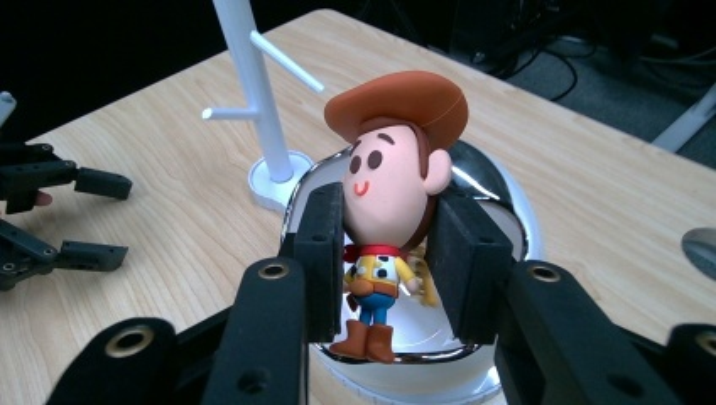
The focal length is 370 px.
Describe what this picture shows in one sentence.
A black gripper is holding a toy cowboy with a brown hat above a shiny round container on a wooden table, with a white pegged stand and another gripper nearby.
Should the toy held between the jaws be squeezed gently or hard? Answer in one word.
Gently
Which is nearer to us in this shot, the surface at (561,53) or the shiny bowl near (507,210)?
The shiny bowl near (507,210)
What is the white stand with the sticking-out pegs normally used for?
It is normally used for hanging things such as mugs or small items on its pegs.
